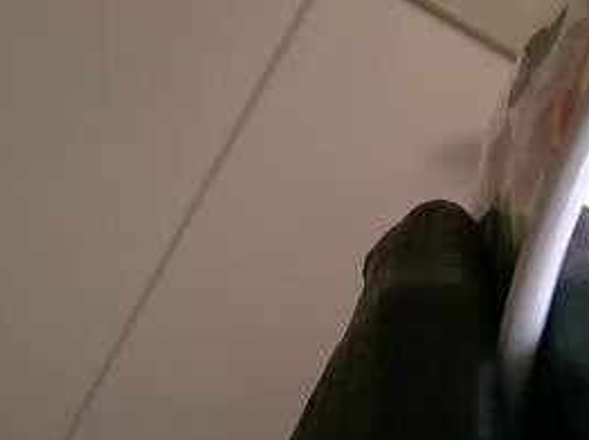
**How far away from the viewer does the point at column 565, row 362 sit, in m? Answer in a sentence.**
From the viewpoint of this photo, the point at column 565, row 362 is 0.063 m away.

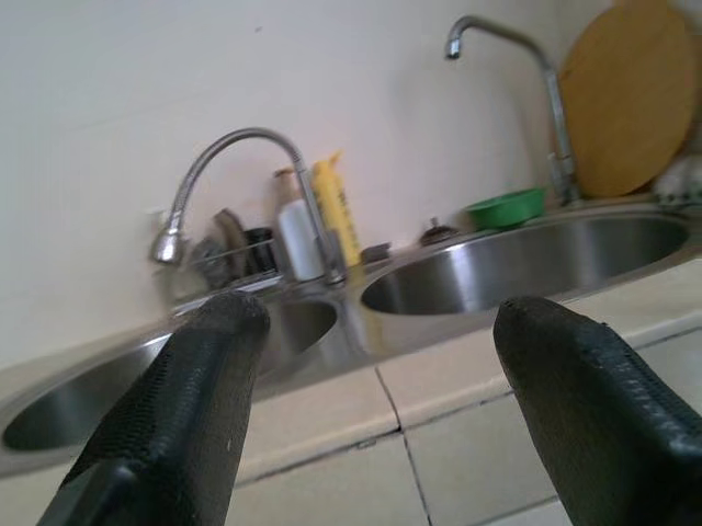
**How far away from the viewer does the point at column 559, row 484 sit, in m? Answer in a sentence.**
From the viewpoint of this photo, the point at column 559, row 484 is 0.078 m away.

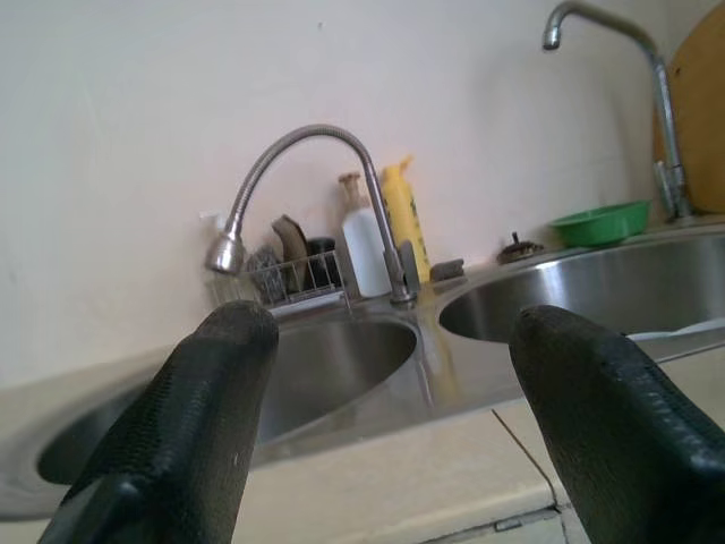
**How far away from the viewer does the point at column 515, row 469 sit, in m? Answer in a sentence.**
From the viewpoint of this photo, the point at column 515, row 469 is 0.195 m away.

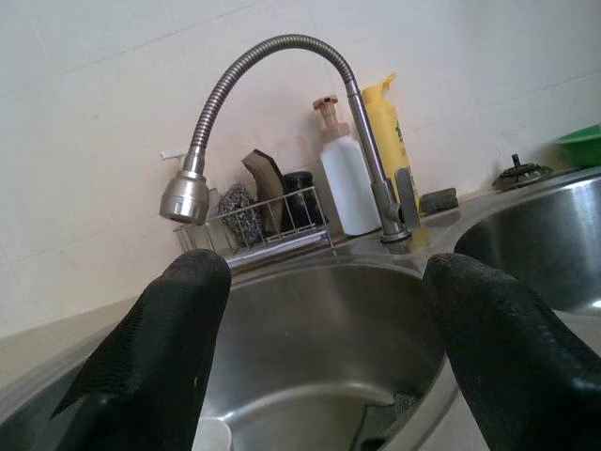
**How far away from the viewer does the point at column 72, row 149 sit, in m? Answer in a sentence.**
From the viewpoint of this photo, the point at column 72, row 149 is 0.576 m away.

